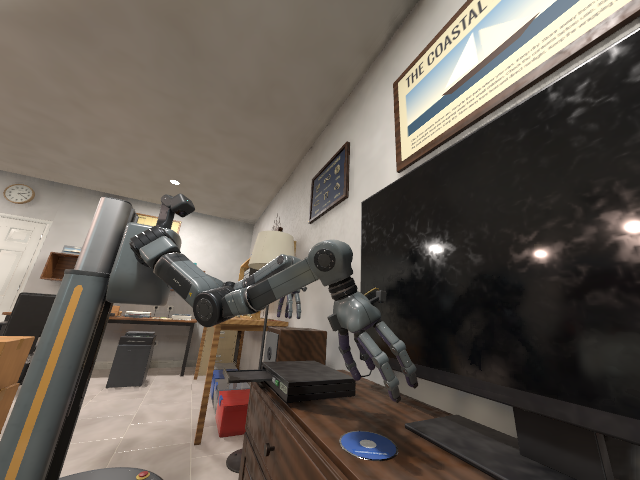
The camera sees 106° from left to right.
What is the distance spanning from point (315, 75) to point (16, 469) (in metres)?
2.378

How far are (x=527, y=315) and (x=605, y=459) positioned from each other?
229 mm

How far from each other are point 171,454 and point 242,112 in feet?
8.815

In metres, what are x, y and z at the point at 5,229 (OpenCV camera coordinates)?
(-4.461, -0.149, 3.406)

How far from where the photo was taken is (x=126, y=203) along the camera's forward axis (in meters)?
0.965

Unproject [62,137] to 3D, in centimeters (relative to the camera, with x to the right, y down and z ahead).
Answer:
(-292.5, -116.4, 272.7)

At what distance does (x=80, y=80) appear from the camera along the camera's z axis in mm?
2008

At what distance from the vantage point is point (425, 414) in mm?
683

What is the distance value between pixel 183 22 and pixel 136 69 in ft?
2.135

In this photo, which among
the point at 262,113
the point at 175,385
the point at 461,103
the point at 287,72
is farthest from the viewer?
the point at 175,385

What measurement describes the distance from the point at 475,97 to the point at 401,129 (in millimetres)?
390

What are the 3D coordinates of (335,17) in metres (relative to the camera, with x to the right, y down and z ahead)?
(0.095, -1.367, 1.476)

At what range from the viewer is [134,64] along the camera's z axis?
6.052 ft

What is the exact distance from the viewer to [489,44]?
88.9 cm

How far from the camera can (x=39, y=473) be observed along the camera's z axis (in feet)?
2.301

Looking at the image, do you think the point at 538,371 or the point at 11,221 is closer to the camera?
the point at 538,371

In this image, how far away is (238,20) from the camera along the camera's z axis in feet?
4.996

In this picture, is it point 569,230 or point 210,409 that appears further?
point 210,409

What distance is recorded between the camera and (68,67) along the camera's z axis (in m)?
1.902

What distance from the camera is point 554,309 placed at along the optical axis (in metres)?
0.443

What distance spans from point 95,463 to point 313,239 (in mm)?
1974

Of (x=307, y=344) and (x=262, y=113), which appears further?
(x=262, y=113)

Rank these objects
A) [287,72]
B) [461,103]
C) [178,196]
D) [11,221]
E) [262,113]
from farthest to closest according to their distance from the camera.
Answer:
[11,221] > [262,113] > [287,72] > [178,196] > [461,103]
